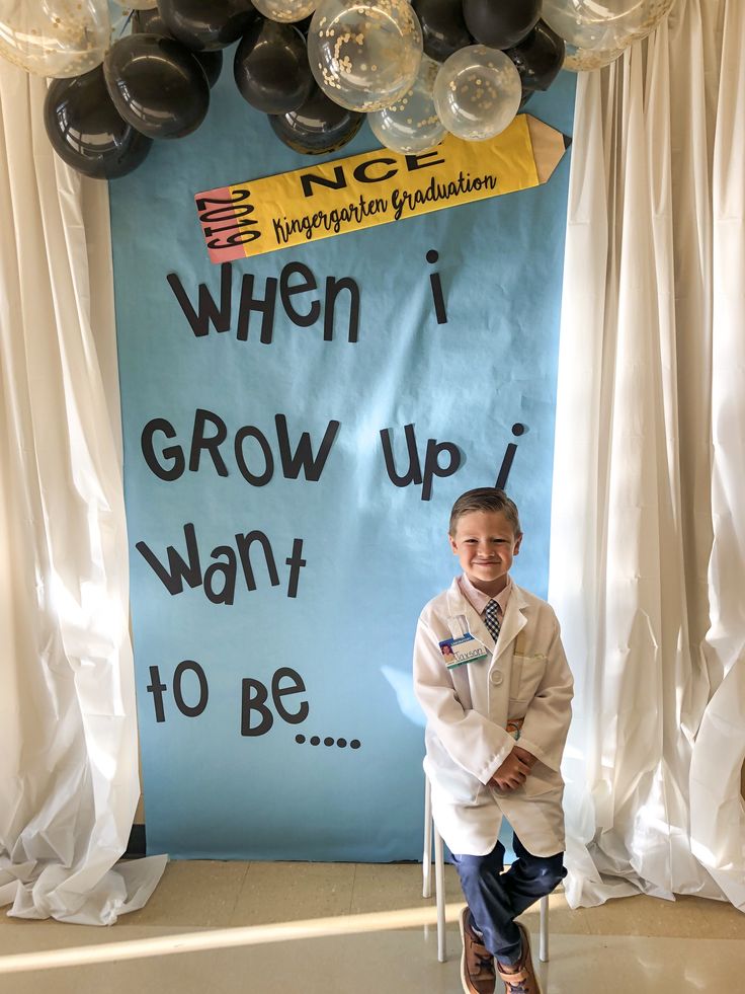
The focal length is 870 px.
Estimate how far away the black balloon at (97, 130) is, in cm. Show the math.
Opposite edges: (55, 79), (121, 177)
Actual span ≈ 26.4 cm
Span in pixels = √((121 - 55)² + (177 - 79)²) = 118 px
Depth = focal length · actual span / span in pixels = 870 · 26.4 / 118 = 194.6 cm
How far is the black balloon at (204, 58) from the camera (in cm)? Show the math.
Opposite edges: (137, 12), (220, 73)
Actual span ≈ 22.6 cm
Span in pixels = √((220 - 137)² + (73 - 12)²) = 103 px
Depth = focal length · actual span / span in pixels = 870 · 22.6 / 103 = 190.9 cm
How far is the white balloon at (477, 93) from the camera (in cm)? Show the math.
Opposite edges: (477, 45), (477, 141)
Actual span ≈ 19.8 cm
Span in pixels = 141 - 45 = 96 px
Depth = focal length · actual span / span in pixels = 870 · 19.8 / 96 = 179.4 cm
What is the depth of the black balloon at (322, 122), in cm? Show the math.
Opposite edges: (295, 151), (361, 113)
Actual span ≈ 17.6 cm
Span in pixels = √((361 - 295)² + (151 - 113)²) = 76 px
Depth = focal length · actual span / span in pixels = 870 · 17.6 / 76 = 201.5 cm
